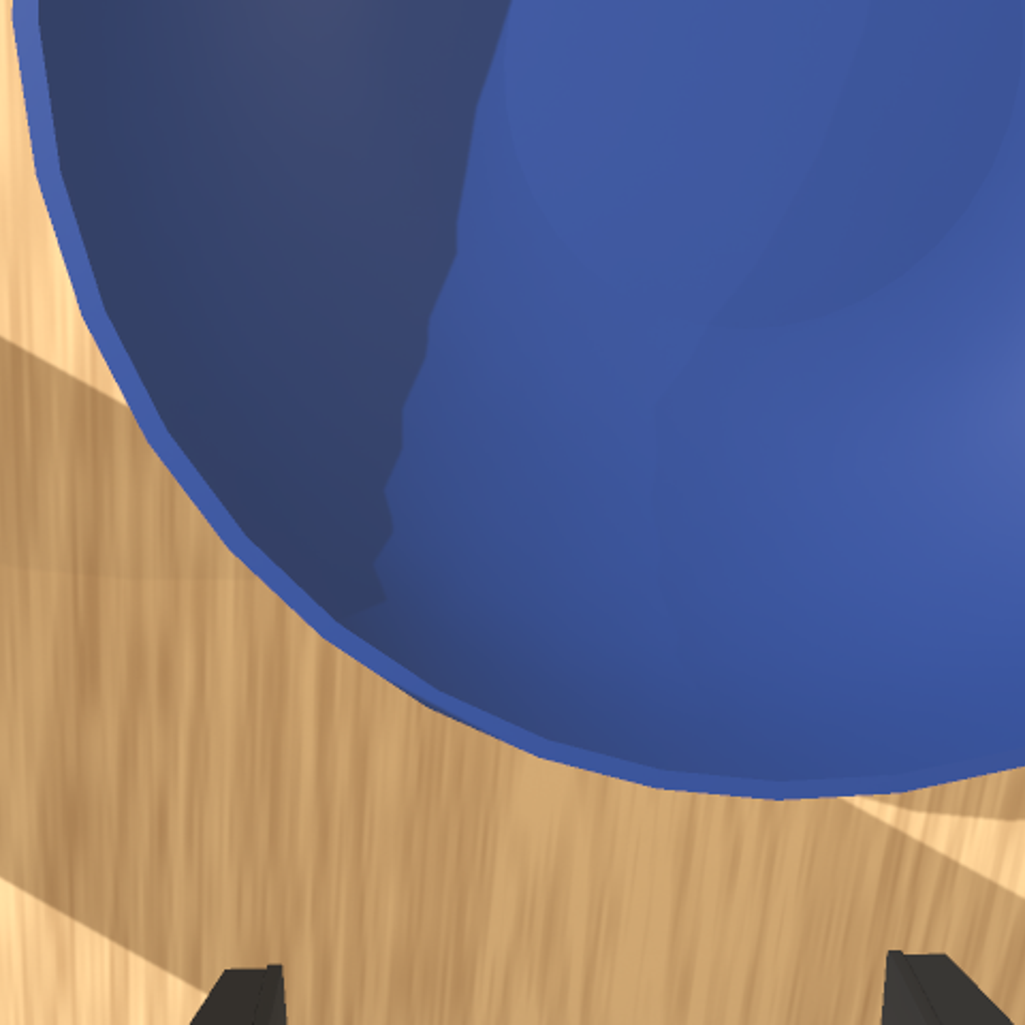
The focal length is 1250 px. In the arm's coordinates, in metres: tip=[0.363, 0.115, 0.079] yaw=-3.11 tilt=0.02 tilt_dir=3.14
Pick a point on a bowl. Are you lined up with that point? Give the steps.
Bowl: pixel (746, 351)
Spot straight below the gripper: (527, 637)
Gap right in the image: about 0.037 m
Gap up in the image: about 0.052 m
Image right, in the arm's axes = (cos(yaw), sin(yaw)) = (cos(-3.11), sin(-3.11)) = (-1.000, -0.032)
Image up, in the arm's axes = (-sin(yaw), cos(yaw)) = (0.032, -1.000)
Move = gap right * image right + gap up * image up = 0.037 * (-1.000, -0.032) + 0.052 * (0.032, -1.000) = (-0.035, -0.053) m
Target = tip + move = (0.363, 0.115) + (-0.035, -0.053) = (0.328, 0.062) m
Length of the move = sqrt((-0.035)^2 + (-0.053)^2) = 0.064 m
Lined up (within 0.02 m)? 0.064 >= 0.02, so no
